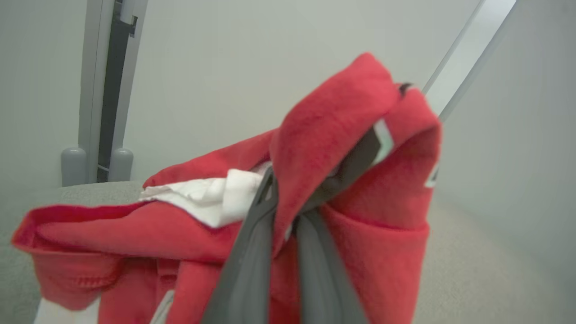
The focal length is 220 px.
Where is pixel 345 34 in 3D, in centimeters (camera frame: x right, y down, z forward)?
(15.8, -33.2, 57.6)

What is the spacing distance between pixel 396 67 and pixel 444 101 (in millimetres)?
315

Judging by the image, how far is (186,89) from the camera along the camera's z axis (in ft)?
1.50

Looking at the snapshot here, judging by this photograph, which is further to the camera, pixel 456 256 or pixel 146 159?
pixel 146 159

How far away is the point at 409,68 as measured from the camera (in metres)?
0.81

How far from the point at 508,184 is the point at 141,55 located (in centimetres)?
107.3

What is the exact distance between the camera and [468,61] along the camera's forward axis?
2.684 ft

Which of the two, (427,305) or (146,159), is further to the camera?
(146,159)

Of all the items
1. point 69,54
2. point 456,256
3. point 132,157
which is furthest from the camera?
point 132,157

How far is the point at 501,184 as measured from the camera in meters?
0.71

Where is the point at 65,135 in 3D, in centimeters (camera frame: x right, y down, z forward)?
(-40.0, -4.5, 38.4)

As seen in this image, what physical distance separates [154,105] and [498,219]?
3.453 ft

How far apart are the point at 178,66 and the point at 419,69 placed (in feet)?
2.83

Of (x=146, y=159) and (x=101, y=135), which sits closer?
(x=101, y=135)

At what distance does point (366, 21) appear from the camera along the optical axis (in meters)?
0.59

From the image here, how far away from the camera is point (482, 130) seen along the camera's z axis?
78.9 centimetres

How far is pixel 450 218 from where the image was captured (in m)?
0.58

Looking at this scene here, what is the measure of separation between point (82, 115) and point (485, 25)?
48.84 inches

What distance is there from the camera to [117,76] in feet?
1.25

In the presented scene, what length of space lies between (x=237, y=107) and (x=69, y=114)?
31.3 centimetres

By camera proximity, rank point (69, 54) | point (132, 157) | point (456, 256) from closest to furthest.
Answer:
point (69, 54), point (456, 256), point (132, 157)

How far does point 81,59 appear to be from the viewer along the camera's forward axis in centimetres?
33.8

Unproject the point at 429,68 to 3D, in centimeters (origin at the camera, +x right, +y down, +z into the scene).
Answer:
(59.3, -38.0, 89.3)
